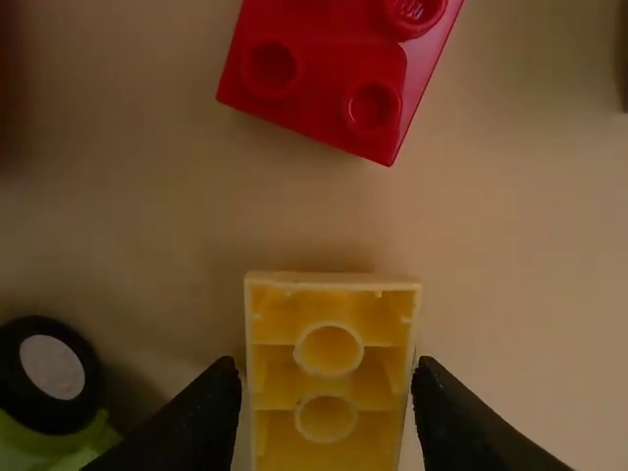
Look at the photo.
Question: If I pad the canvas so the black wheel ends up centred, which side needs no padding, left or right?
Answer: Right.

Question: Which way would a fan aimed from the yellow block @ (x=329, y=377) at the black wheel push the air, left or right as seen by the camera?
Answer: Left.

